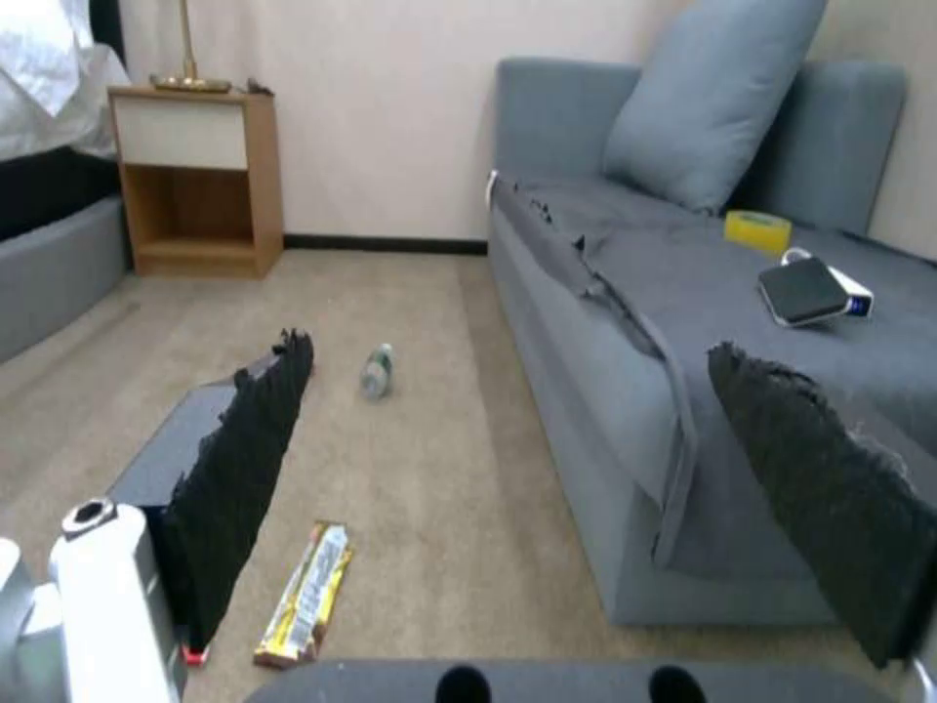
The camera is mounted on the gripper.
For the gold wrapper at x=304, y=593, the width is 7 cm.
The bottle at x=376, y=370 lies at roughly 105 cm from the camera.
